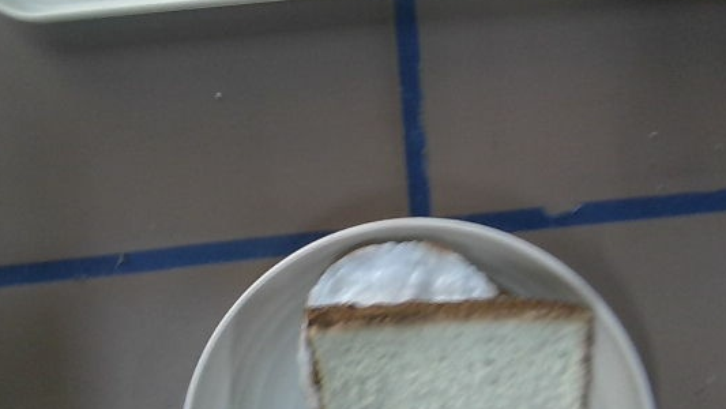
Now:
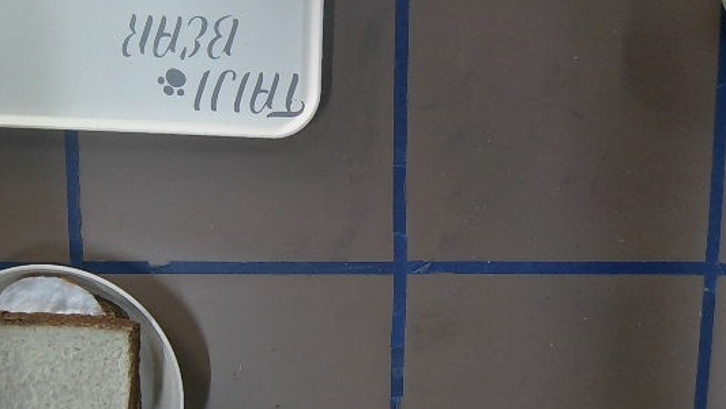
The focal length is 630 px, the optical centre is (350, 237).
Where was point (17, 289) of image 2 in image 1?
[347, 270]
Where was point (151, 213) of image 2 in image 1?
[548, 122]
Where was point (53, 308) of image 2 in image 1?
[414, 297]
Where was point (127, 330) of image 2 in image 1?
[584, 318]
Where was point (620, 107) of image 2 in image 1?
out of view
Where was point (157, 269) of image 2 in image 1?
[559, 219]
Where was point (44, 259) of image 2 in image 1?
[367, 223]
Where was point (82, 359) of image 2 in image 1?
[497, 381]
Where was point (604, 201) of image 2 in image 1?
out of view
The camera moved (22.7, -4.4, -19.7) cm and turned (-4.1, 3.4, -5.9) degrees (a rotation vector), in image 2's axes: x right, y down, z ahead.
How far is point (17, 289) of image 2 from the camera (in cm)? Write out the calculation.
In image 1: (347, 270)
Lens distortion: small
With the camera's turn undone = (347, 270) rotated by (4.1, -3.4, 5.9) degrees = (309, 223)
Disparity in x = 309 − 17 = 292 px
Pixels from centre = 309 − 350 = -41 px
Depth = (focal length × move right − pixels from centre × move ahead) ÷ disparity = (630 × 22.7 − (-41) × (-19.7)) ÷ 292 = (14301 − 807.7) ÷ 292 = 13493.3 ÷ 292 = 46.2 cm
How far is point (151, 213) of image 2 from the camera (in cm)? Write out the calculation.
In image 1: (548, 122)
Lens distortion: small
With the camera's turn undone = (548, 122) rotated by (4.1, -3.4, 5.9) degrees = (523, 96)
Disparity in x = 523 − 151 = 372 px
Pixels from centre = 523 − 350 = 173 px
Depth = (focal length × move right − pixels from centre × move ahead) ÷ disparity = (630 × 22.7 − 173 × (-19.7)) ÷ 372 = (14301 − (-3408.1)) ÷ 372 = 17709.1 ÷ 372 = 47.6 cm
